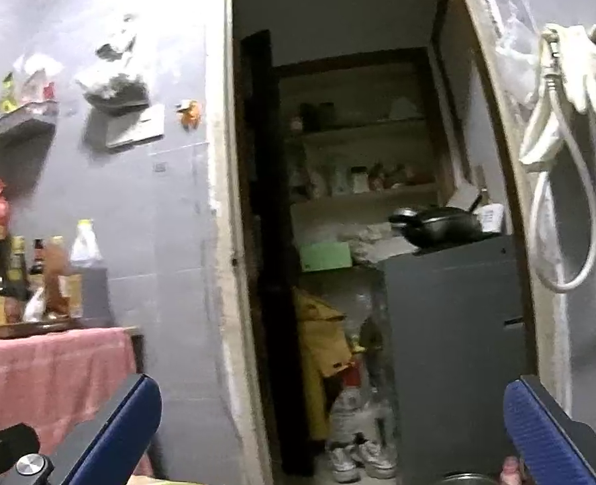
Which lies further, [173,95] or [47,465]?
[173,95]

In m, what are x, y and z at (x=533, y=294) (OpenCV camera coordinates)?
(0.530, 0.115, 0.820)

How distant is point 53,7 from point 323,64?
60.12 inches

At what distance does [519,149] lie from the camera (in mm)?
838

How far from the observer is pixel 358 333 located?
1.935 m

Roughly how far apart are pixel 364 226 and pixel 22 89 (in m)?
1.706

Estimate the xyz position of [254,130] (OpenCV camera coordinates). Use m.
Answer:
(-0.205, -0.519, 1.869)

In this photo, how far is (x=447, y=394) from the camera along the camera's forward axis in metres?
1.123

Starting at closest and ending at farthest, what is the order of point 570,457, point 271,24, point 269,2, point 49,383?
point 570,457, point 49,383, point 269,2, point 271,24

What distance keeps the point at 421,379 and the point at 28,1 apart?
6.320ft

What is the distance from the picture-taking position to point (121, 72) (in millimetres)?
915

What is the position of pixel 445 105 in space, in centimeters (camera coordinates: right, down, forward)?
(76.9, -73.5, 200.4)

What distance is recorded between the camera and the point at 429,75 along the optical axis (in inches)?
82.79

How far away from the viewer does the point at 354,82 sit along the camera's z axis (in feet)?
7.401

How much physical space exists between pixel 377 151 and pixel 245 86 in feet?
2.648

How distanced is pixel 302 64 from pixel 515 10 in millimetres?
1573

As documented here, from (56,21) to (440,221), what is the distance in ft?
5.093

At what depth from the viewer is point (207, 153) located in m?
0.944

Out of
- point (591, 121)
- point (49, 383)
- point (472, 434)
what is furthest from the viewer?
point (472, 434)

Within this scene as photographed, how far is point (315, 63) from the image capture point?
2241 millimetres

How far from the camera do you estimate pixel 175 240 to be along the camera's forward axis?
36.63 inches

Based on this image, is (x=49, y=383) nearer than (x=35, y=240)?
Yes

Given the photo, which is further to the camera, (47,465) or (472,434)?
(472,434)
